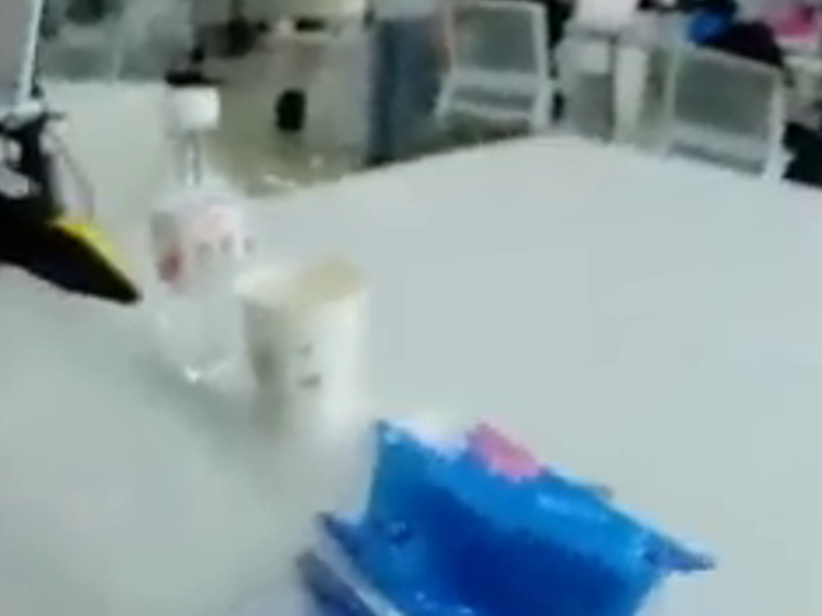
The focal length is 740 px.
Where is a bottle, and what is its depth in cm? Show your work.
Pixel: (197, 229)
Endpoints: (152, 225), (246, 225)
Apparent span = 246 - 152 = 94 px
Physical span ~ 5.7 cm
Distance from the camera = focal length * physical span / apparent span = 740 * 5.7 / 94 = 44.9 cm
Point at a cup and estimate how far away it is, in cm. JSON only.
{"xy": [299, 309], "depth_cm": 36.9}
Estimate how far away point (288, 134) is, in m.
5.260
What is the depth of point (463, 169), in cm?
99.2
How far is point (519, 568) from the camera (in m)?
0.244
